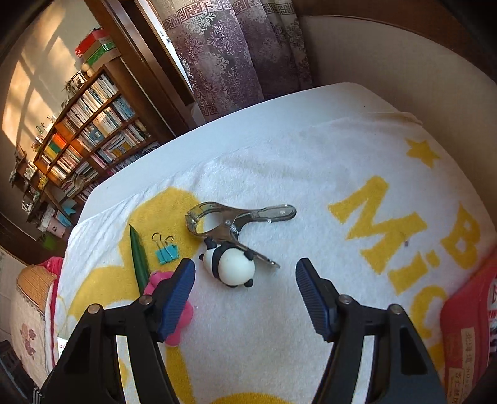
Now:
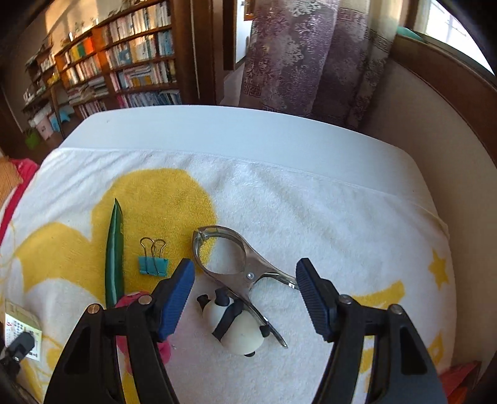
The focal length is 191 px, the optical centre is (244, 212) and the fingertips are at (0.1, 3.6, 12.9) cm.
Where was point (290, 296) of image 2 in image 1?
[270, 229]
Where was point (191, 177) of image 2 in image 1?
[177, 188]
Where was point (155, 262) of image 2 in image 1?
[168, 252]
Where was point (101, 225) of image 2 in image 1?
[127, 251]
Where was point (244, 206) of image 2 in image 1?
[218, 186]
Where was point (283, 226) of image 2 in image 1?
[249, 184]
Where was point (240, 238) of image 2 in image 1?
[217, 206]
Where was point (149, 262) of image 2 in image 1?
[165, 254]
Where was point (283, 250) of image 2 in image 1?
[254, 200]
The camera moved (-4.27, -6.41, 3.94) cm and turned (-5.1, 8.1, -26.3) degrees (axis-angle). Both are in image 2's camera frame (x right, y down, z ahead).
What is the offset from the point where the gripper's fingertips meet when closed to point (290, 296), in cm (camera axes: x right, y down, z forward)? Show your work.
Match in image 1: (270, 229)
Lens distortion: too large to triangulate
Estimated depth: about 14.0 cm
Right of the camera: about 3.7 cm
Down from the camera: about 6.8 cm
Offset = (right, down, depth) - fingertips = (3.7, 6.8, 14.0) - (0.1, 3.6, 12.9) = (3.6, 3.2, 1.1) cm
Would the fingertips close on that exact spot? no
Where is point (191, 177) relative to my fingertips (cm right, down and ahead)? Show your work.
Match in image 1: (177, 188)
Lens distortion: small
Without the rotation = (177, 188) rotated by (5.1, -8.1, 26.3) degrees = (167, 133)
Parallax in y = 133 - 177 = -44 px
Pixels from centre = 133 - 212 = -79 px
Depth = (focal length * move down - pixels from centre * move ahead) / parallax = (191 * (-6.41) - (-79) * 3.94) / (-44) = (-1224.31 - (-311.26)) / (-44) = -913.05 / (-44) = 20.8 cm
Right of the camera: about -5.9 cm
Down from the camera: about -3.9 cm
Offset = (right, down, depth) - fingertips = (-5.9, -3.9, 20.8) - (0.1, 3.6, 12.9) = (-6.0, -7.5, 7.9) cm
Would the fingertips close on that exact spot? no
